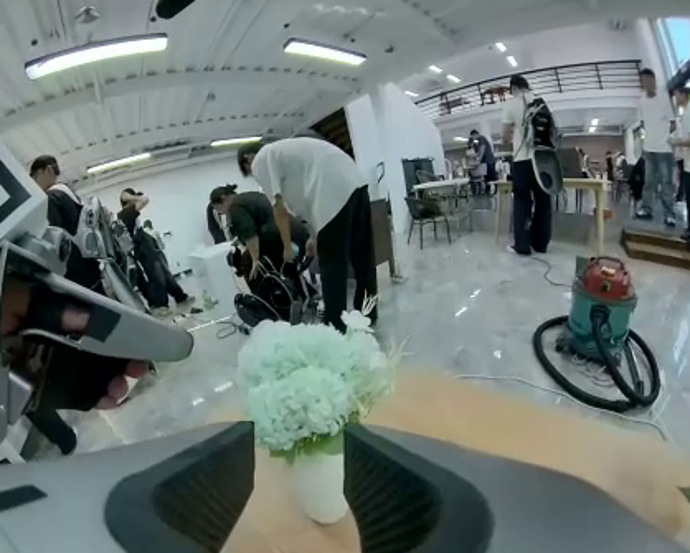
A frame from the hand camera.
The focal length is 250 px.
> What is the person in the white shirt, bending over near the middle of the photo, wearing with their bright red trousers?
The trousers are black, not red; the shirt is white.
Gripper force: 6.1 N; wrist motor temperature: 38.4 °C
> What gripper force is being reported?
The reported gripper force is 6.1 N.
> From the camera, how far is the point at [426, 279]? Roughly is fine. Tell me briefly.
The z-distance from the camera to the point at [426, 279] is 2.3 m.
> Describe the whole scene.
A gripper reaches toward a vase of pale flowers on a wooden table in a large, bright indoor space. Several people stand or bend over equipment in the background, and a red and teal vacuum cleaner with a black hose sits on the shiny floor to the right. Tables, chairs and an upper level with a railing can be seen farther back.
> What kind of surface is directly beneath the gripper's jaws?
It is a light brown wooden tabletop.
